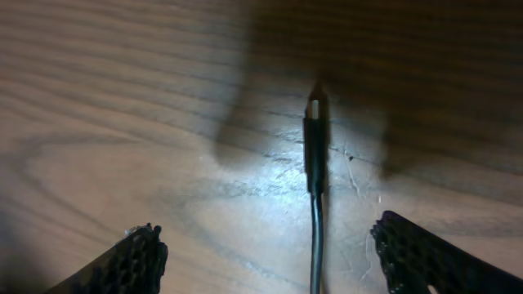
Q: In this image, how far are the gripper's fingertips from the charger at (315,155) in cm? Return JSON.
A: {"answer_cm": 3.9}
